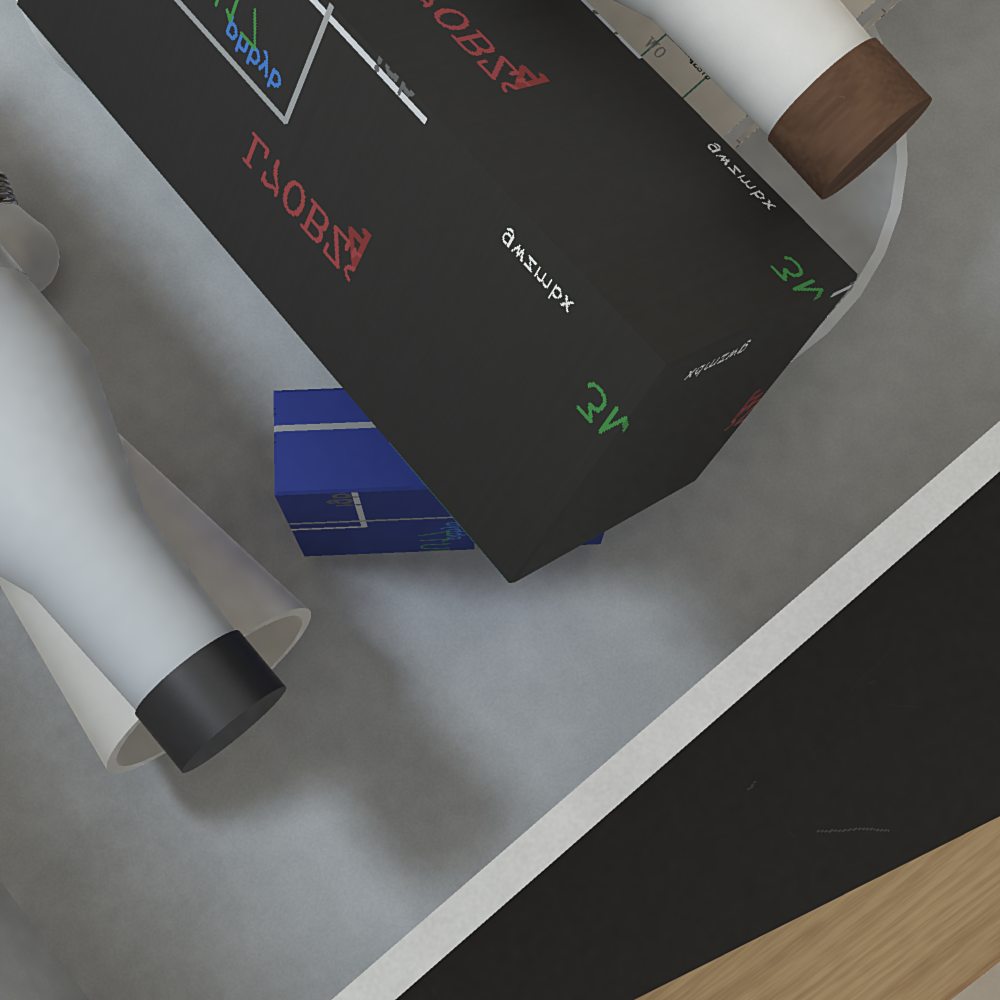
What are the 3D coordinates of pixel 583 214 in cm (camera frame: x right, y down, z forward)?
(1.6, -5.6, 31.0)

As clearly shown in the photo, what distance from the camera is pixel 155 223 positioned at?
480 mm

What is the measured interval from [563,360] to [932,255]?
0.701 feet

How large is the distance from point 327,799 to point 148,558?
0.364 ft

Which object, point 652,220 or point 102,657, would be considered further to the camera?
point 102,657

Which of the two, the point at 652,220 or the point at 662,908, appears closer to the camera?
the point at 652,220

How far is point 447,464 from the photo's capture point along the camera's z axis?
34.3 cm

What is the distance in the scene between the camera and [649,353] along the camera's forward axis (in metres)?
0.294

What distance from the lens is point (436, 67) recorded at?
12.62 inches

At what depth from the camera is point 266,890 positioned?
1.417ft

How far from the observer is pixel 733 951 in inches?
17.03

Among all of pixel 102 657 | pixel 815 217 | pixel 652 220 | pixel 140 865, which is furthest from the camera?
pixel 815 217

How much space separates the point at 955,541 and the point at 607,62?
191 mm

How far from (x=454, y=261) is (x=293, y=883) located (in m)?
0.195

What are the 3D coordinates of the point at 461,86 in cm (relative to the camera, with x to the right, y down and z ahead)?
(-0.8, -8.3, 32.0)

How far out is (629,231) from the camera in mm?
313

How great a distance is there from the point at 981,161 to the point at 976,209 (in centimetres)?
1.6

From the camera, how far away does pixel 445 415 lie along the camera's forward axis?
338 mm

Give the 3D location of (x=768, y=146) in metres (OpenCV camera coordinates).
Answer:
(0.081, -0.107, 0.480)

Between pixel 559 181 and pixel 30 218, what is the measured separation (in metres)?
0.210

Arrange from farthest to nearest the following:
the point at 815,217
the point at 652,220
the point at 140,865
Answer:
the point at 815,217 > the point at 140,865 > the point at 652,220

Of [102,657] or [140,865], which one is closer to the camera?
[102,657]

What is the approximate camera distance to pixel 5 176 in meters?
0.470
